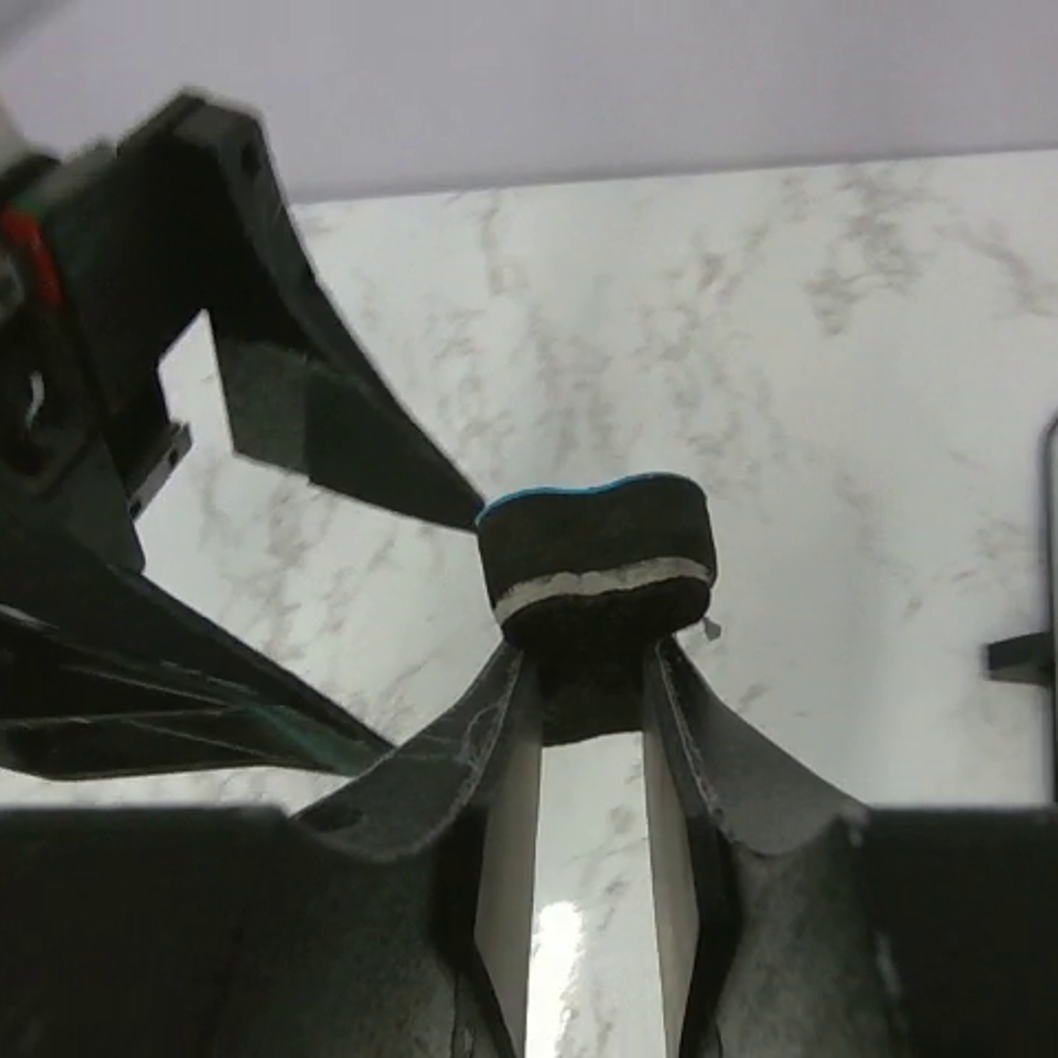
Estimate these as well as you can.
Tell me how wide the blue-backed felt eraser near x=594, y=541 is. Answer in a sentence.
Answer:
It's about 2.6 cm across.
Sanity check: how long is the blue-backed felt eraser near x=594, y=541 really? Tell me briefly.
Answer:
Around 3.6 cm, longest side.
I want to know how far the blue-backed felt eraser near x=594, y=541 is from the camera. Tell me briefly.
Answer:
Approximately 13.4 cm.
